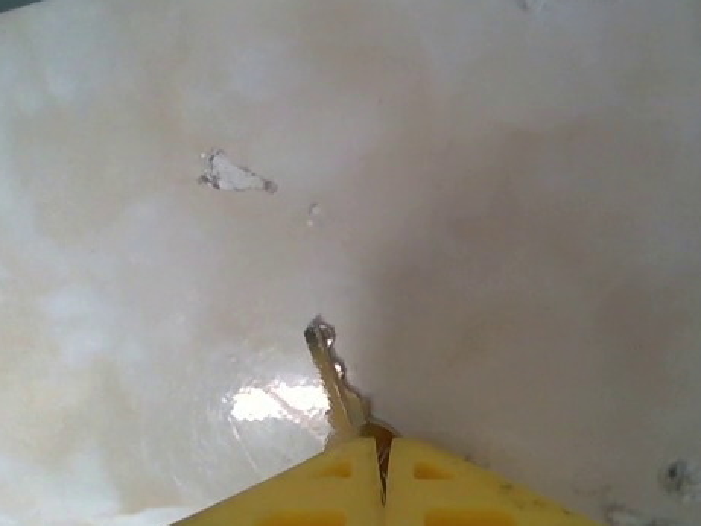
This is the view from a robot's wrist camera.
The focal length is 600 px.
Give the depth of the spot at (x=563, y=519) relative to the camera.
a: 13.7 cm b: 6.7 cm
b
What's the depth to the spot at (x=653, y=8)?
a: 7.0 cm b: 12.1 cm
a
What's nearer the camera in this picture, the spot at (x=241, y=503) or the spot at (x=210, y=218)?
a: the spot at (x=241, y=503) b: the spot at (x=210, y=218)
a
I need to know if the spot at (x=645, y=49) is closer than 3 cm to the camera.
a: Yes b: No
b
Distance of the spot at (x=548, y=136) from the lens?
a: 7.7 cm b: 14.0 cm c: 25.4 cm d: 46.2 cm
a
